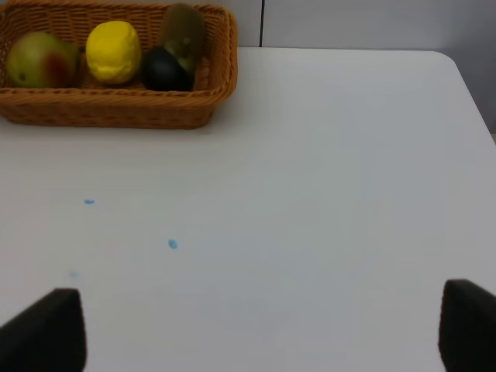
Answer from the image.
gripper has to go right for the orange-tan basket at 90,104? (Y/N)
N
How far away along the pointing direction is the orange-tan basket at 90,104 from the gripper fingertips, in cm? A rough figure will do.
38 cm
